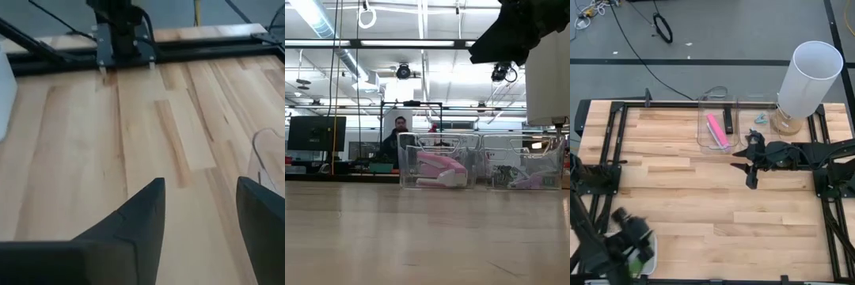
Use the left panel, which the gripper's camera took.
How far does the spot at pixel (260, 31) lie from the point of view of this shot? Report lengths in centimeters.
Approximately 66.7 centimeters.
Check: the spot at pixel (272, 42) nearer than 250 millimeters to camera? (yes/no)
No.
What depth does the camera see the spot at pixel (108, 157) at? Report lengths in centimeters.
It's roughly 40.8 centimeters from the lens.
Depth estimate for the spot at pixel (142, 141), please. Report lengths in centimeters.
Depth: 42.6 centimeters.
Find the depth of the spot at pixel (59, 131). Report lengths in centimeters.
Around 45.6 centimeters.
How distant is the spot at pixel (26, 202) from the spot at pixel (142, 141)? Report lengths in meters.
Around 0.185 meters, point to point.
